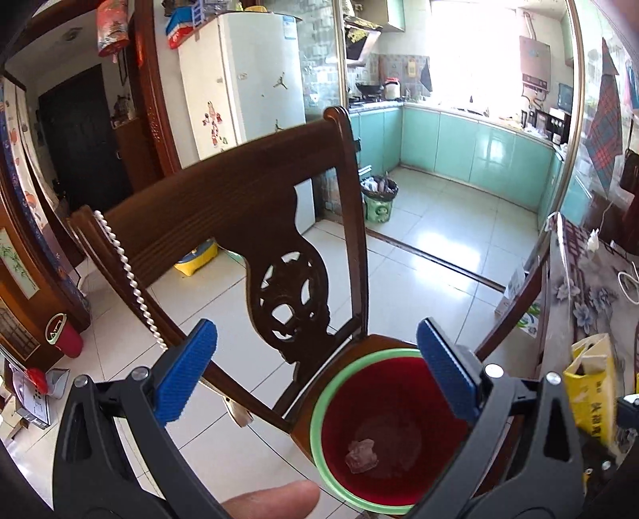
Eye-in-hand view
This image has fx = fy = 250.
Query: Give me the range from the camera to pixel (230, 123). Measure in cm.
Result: About 104.5 centimeters
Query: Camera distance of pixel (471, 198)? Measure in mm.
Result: About 2018 millimeters
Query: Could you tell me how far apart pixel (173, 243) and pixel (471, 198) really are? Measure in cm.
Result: About 247.9 centimeters
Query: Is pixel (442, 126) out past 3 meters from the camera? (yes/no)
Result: No
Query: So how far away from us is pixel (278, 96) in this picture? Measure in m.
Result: About 1.106 meters
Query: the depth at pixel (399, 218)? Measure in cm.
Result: About 181.4 centimeters
